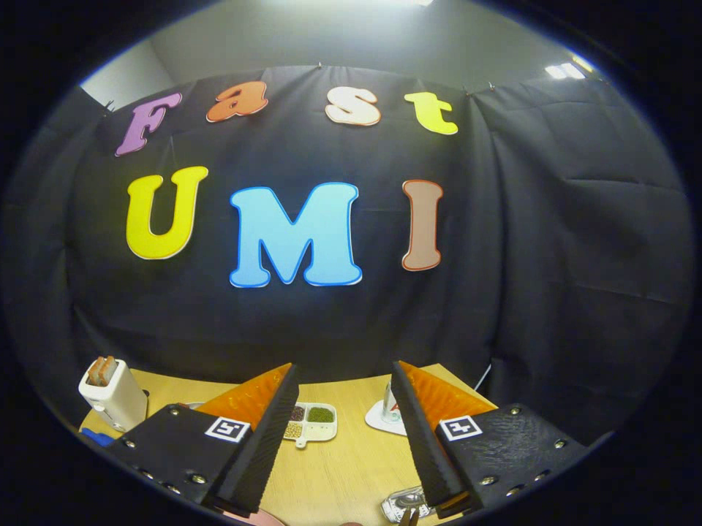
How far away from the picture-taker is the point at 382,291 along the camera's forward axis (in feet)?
2.344

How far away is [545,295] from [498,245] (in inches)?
11.03

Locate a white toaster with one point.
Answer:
(112, 398)

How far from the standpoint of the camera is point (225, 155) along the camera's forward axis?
1.913ft

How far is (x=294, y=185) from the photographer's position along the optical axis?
63.5cm

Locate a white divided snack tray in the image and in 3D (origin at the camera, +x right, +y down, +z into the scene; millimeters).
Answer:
(311, 422), at (-96, 451, 461)

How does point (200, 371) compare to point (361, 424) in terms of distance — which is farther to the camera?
point (200, 371)

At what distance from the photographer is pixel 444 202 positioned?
0.746 meters

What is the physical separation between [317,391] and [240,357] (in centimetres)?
27.0

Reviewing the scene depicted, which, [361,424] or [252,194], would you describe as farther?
[252,194]

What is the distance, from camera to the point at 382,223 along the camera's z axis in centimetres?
69.9

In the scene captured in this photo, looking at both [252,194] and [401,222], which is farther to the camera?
[401,222]

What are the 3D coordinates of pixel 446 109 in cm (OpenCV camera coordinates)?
(39.0, -73.0, 72.9)

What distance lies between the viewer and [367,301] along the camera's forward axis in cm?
70.6

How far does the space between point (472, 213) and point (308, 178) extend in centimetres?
57.4

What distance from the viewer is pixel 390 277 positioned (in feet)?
2.352

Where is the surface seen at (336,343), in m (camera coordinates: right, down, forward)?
(-0.046, 0.282, 0.693)

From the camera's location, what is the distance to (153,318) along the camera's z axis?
549 millimetres

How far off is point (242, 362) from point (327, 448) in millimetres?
399
